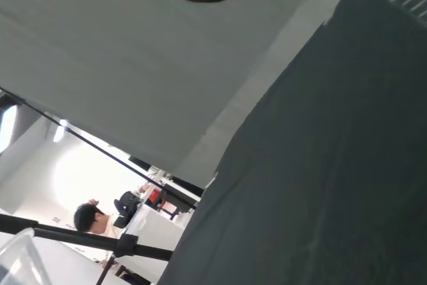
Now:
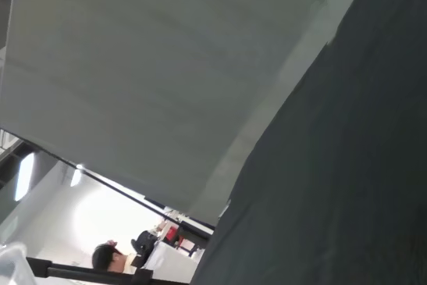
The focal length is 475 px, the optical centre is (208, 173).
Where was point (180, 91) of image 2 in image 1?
[172, 55]
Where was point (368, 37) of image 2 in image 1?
[367, 25]
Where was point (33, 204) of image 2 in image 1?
[15, 158]
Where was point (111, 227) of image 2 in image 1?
[91, 185]
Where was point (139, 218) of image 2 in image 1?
[122, 178]
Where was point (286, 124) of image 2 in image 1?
[278, 102]
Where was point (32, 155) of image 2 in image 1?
[15, 108]
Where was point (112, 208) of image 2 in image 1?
[95, 166]
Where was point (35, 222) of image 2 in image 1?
[16, 176]
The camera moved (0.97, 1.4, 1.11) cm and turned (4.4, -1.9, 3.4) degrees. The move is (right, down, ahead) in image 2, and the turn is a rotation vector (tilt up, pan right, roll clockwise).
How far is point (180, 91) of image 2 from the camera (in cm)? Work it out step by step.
Same point in image 1: (172, 55)
Lens distortion: small
Without the rotation = (172, 55) rotated by (-4.4, 1.9, -3.4) degrees = (183, 95)
Disparity in y = 95 - 91 = 4 px, too small to triangulate
Depth by eye ≈ 182.6 cm
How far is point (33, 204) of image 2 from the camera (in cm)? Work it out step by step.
Same point in image 1: (15, 158)
Lens distortion: small
Without the rotation = (15, 158) rotated by (-4.4, 1.9, -3.4) degrees = (33, 205)
Disparity in y = 205 - 204 = 1 px, too small to triangulate
Depth by eye ≈ 668.3 cm
